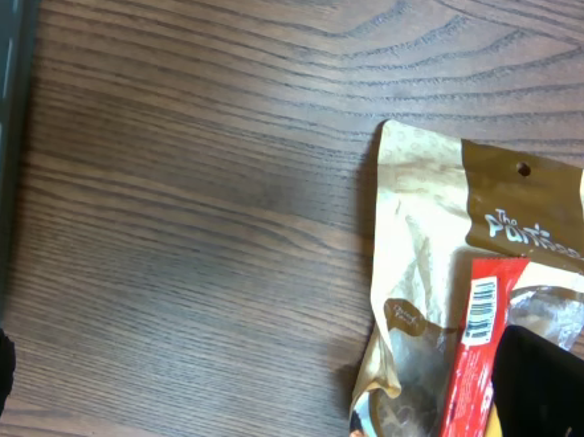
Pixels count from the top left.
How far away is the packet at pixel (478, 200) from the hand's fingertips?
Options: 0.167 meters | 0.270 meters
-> 0.167 meters
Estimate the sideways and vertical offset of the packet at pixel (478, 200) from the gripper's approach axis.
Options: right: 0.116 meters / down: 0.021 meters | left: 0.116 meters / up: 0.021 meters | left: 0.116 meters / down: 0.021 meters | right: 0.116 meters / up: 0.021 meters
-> right: 0.116 meters / down: 0.021 meters
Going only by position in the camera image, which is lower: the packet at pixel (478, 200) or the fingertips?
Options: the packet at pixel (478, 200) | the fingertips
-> the fingertips
